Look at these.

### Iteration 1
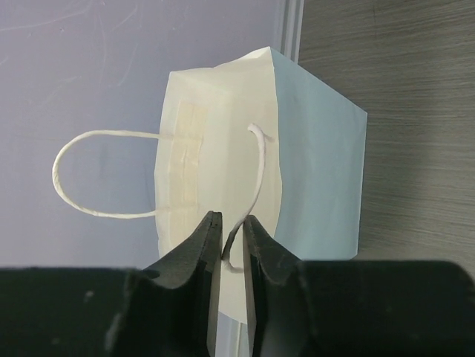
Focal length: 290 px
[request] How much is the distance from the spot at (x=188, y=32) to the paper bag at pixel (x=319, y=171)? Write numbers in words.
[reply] twenty-six centimetres
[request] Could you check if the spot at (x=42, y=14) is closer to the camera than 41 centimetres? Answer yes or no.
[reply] yes
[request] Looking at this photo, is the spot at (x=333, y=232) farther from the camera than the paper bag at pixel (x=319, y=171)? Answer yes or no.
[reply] yes

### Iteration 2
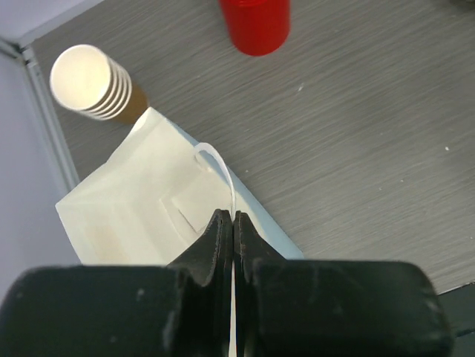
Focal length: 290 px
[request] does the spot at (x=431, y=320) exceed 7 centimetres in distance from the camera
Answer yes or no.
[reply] no

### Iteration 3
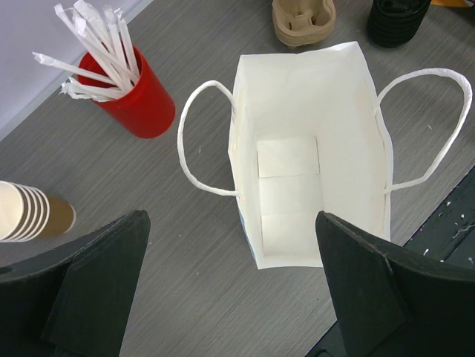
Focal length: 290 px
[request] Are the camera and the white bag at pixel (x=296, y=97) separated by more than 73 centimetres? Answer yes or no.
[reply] no

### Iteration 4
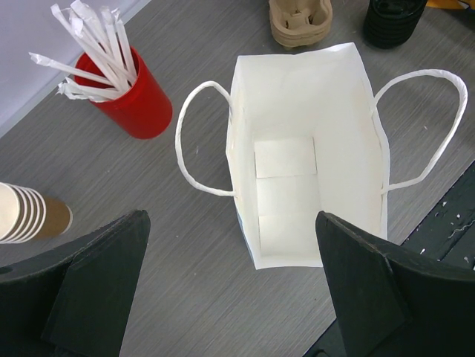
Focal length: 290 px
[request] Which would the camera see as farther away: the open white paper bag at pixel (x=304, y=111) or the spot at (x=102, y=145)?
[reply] the spot at (x=102, y=145)

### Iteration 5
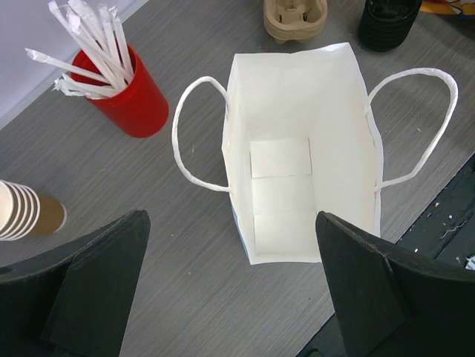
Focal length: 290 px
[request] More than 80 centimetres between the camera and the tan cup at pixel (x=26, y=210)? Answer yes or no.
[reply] no
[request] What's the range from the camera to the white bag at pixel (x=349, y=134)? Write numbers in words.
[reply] thirty-three centimetres
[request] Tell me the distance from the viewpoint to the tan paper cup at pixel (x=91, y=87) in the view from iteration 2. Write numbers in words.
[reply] thirty-nine centimetres

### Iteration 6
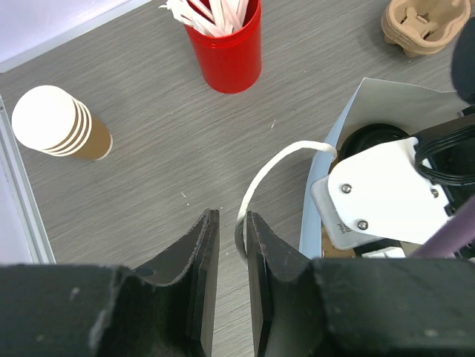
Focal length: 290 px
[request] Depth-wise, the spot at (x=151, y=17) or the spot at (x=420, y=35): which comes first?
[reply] the spot at (x=420, y=35)
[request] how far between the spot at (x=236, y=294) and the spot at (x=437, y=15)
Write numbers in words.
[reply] fifty-four centimetres
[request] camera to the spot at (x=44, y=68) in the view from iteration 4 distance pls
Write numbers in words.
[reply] sixty centimetres
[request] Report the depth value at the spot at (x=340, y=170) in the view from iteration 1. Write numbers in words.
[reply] thirty-four centimetres
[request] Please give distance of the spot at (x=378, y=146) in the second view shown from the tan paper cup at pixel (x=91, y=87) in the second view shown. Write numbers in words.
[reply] forty-three centimetres
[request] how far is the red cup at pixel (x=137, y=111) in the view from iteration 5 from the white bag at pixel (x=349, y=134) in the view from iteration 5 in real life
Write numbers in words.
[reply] thirty-four centimetres
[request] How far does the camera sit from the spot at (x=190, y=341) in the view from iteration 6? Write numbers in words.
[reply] seven centimetres
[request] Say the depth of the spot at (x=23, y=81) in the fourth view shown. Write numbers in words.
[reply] fifty-nine centimetres
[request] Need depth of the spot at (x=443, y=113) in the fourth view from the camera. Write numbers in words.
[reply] fifty-three centimetres
